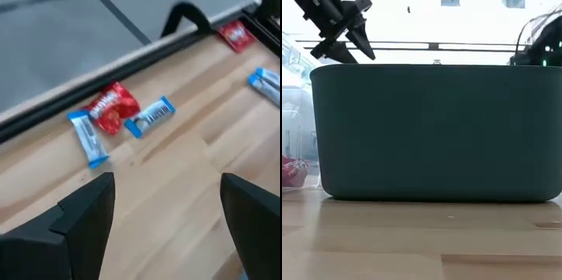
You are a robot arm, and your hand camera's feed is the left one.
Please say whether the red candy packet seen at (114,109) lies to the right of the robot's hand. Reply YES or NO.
NO
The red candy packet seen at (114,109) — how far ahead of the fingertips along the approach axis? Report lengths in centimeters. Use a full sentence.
The axial distance from the jaws to the red candy packet seen at (114,109) is 29.2 cm.
